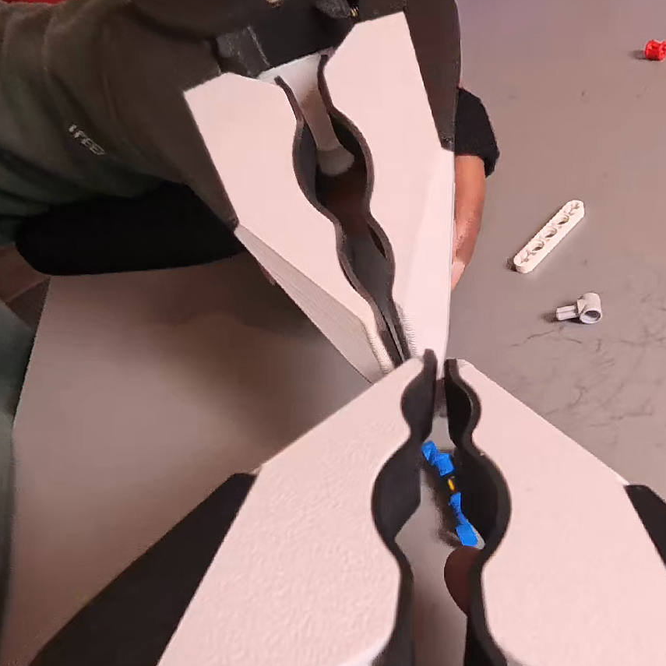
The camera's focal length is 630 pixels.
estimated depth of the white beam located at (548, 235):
24 centimetres
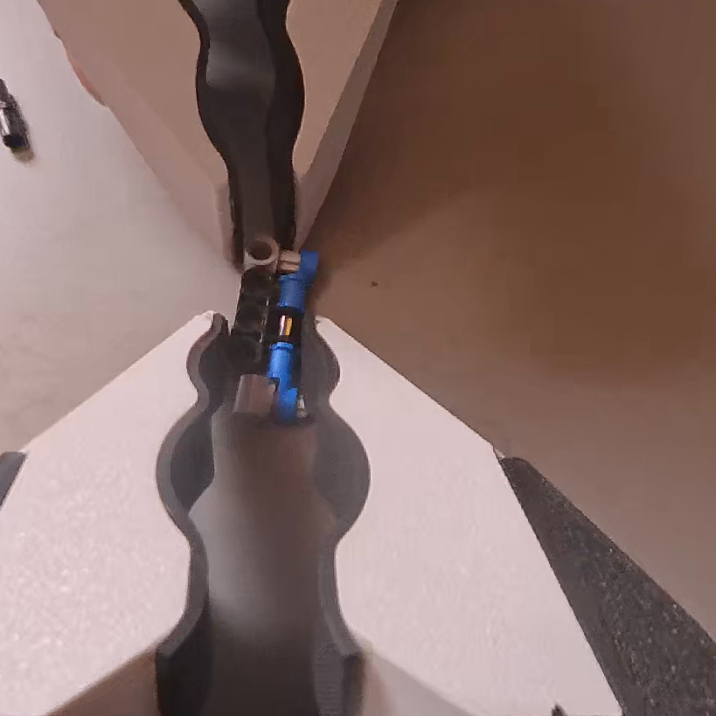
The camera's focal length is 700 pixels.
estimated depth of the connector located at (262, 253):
16 centimetres
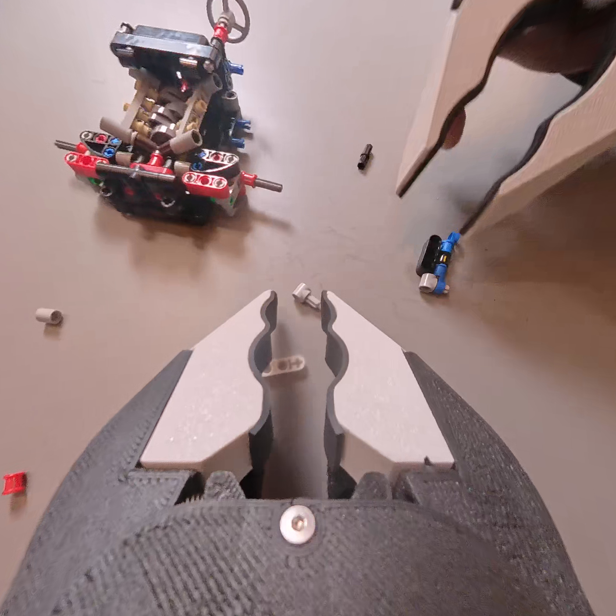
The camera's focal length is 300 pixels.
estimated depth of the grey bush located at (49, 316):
15 centimetres
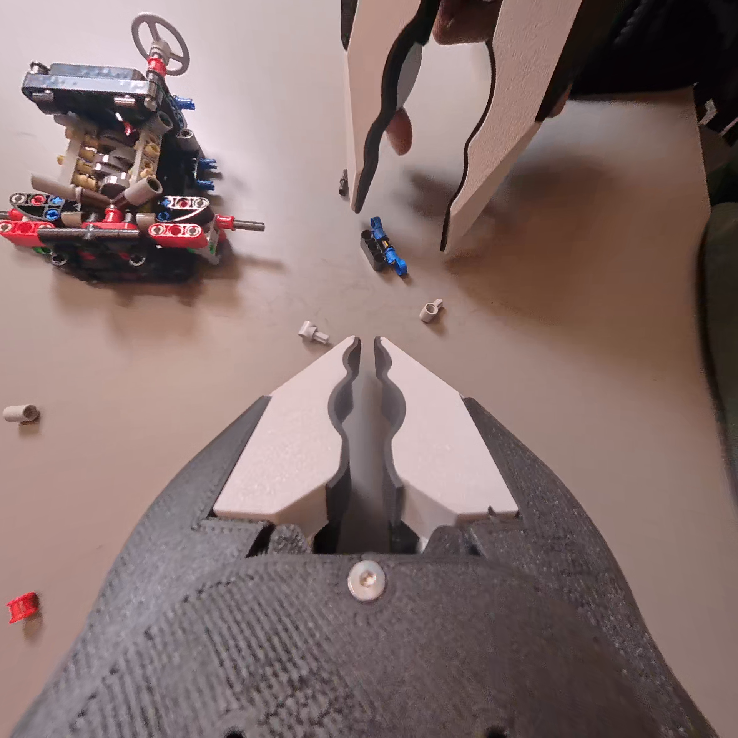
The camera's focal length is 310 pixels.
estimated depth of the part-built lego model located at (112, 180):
14 centimetres
